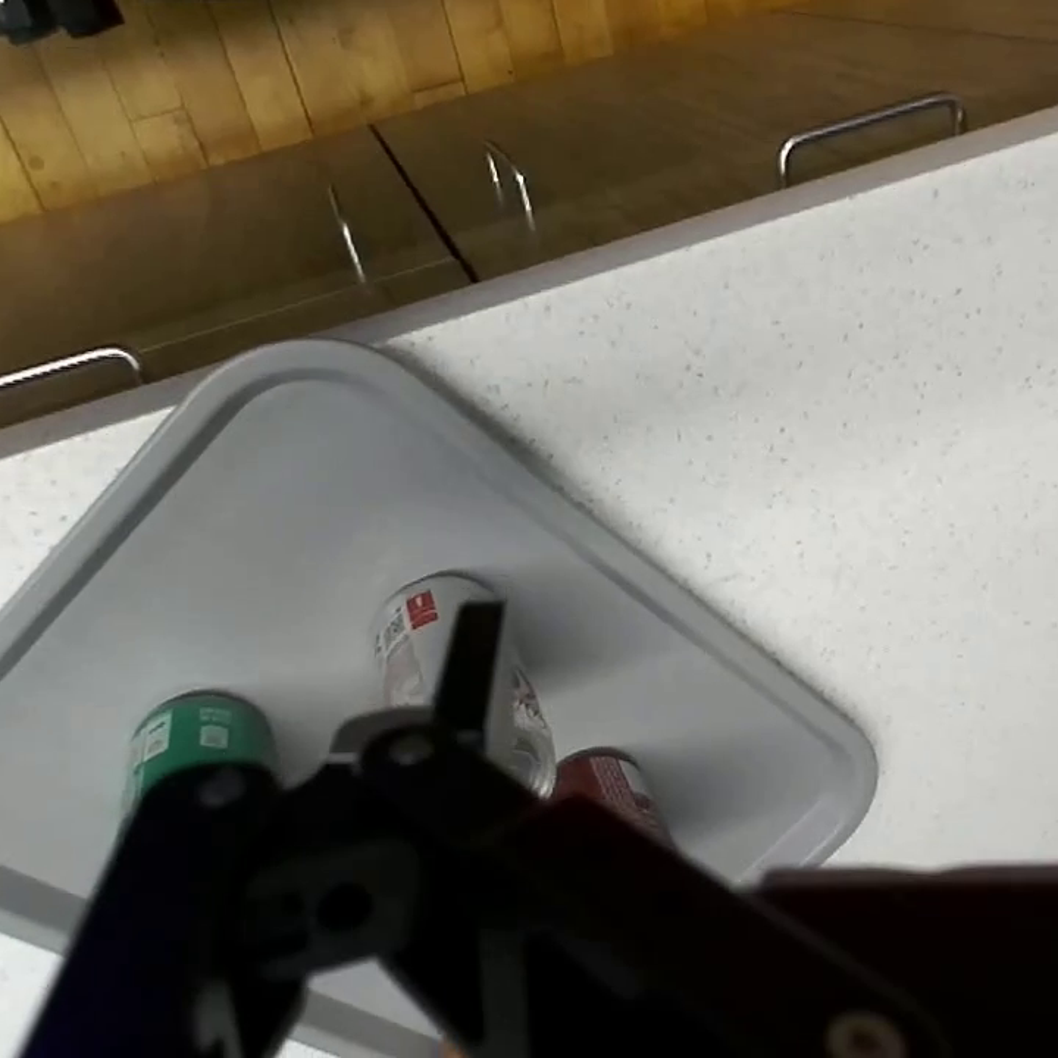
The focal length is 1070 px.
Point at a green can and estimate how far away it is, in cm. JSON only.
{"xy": [206, 729], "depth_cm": 43.1}
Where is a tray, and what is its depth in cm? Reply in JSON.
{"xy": [316, 487], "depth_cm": 42.8}
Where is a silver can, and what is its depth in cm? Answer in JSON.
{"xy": [420, 607], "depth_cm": 43.6}
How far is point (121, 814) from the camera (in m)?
0.471
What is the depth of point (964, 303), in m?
0.477
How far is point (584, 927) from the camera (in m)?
0.083
